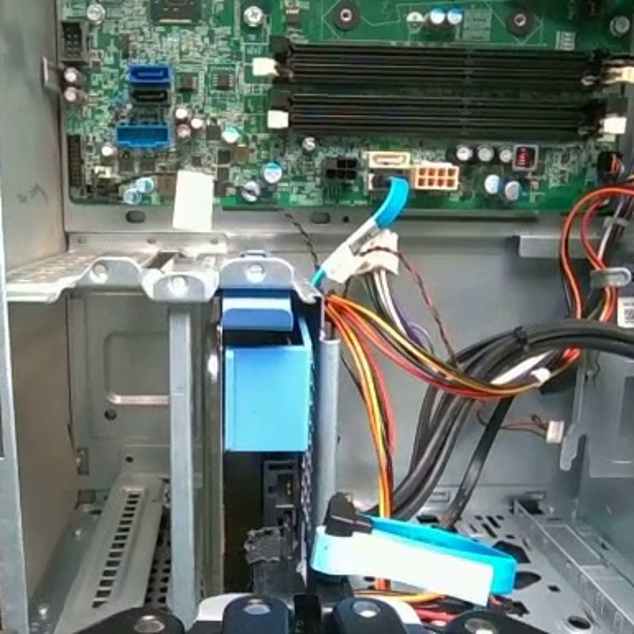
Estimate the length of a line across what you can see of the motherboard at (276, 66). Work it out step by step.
Actual size ≈ 23.9 cm
Opposite edges: (63, 66), (633, 66)
Size in the image = 633 − 63 = 570 px
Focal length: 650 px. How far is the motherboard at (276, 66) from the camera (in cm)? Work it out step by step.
Depth = focal length × actual size / size in the image = 650 × 23.9 / 570 = 27.3 cm
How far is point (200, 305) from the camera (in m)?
0.162
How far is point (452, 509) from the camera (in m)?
0.315
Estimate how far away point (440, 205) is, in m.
0.296
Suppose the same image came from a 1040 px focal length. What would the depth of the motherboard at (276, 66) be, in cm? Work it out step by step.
Depth = focal length × actual size / size in the image = 1040 × 23.9 / 570 = 43.6 cm
